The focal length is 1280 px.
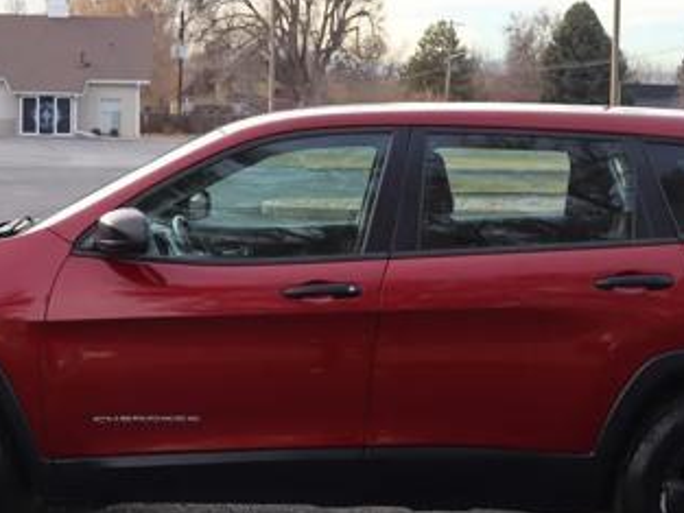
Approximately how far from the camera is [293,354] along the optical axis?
4.38 meters

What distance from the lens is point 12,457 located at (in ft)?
14.9

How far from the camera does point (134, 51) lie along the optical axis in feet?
230

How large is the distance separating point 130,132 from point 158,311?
6641cm

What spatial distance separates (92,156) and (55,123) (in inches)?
968

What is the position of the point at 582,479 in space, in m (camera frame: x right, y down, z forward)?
(0.83, 0.77, 4.51)

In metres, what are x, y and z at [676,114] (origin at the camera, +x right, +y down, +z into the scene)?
(1.26, -0.54, 4.84)

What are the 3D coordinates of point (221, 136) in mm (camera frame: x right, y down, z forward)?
(-441, -441, 4691)

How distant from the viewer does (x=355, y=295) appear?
4371 mm

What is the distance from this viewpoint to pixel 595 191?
4.59 meters

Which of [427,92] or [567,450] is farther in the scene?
[427,92]

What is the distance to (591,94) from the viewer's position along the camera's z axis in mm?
59594

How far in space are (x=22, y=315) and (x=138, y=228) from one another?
50 centimetres

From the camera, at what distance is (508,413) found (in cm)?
444

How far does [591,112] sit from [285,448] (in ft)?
5.50

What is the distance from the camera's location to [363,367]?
439 cm

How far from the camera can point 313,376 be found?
4.39 meters

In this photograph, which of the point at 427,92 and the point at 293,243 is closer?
the point at 293,243

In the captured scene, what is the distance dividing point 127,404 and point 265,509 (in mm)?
1401

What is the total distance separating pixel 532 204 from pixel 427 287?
0.51m

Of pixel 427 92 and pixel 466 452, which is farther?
pixel 427 92
